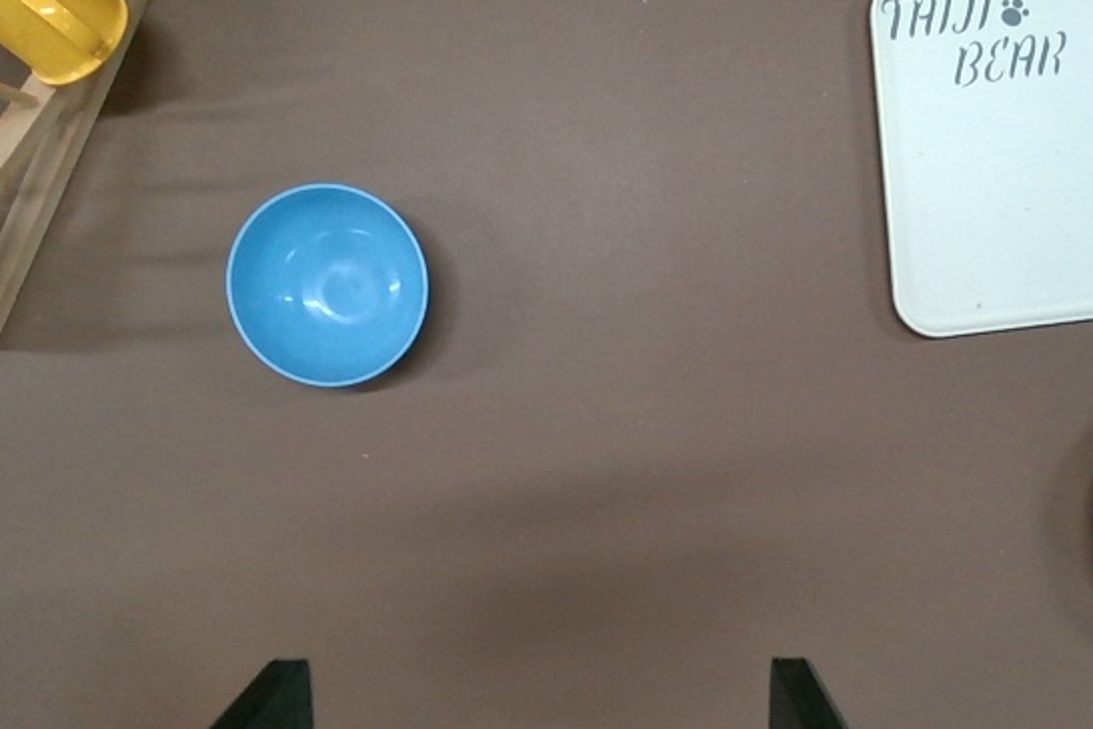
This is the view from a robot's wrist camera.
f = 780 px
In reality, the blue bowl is 132 millimeters wide.
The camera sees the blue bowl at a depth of 554 millimeters.
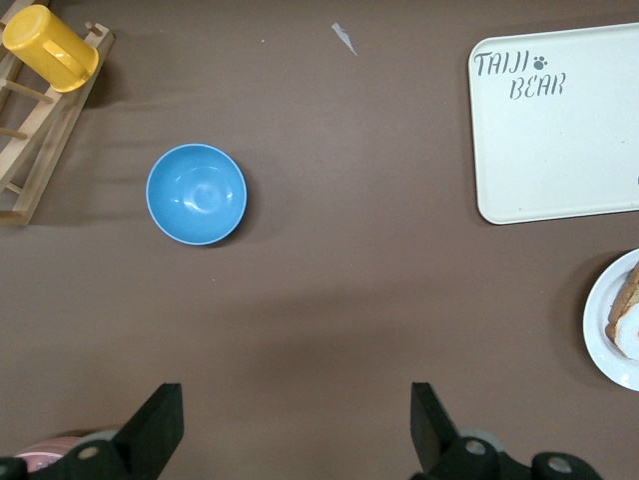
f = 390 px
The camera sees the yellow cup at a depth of 434 millimeters.
